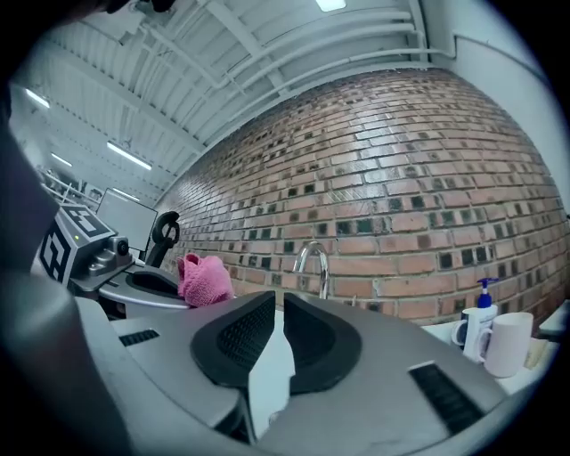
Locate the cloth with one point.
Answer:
(203, 277)

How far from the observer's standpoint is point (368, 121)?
487mm

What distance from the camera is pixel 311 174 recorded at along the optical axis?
0.554 m

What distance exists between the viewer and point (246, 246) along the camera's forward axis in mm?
608

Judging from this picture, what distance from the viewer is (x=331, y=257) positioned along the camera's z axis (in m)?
0.406

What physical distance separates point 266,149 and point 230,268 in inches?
29.56

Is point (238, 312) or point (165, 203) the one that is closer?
point (238, 312)

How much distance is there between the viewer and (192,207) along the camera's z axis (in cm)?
113.6

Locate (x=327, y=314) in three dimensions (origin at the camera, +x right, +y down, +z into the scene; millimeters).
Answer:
(28, 56, 73)

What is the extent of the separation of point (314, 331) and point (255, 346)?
41mm

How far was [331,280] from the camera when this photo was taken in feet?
1.257

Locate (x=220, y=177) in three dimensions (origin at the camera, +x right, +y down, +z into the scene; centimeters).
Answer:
(-50.9, -39.9, 101.4)

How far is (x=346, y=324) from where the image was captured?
0.198 feet

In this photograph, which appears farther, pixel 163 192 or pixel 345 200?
pixel 163 192

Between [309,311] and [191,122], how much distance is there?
258.7cm

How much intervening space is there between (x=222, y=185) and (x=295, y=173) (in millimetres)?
623

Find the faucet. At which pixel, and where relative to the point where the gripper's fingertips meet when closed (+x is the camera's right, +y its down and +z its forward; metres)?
[323,268], offset (0.114, 0.057, 0.223)

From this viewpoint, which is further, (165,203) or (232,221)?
(165,203)

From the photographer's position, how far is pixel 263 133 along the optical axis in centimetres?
92.7
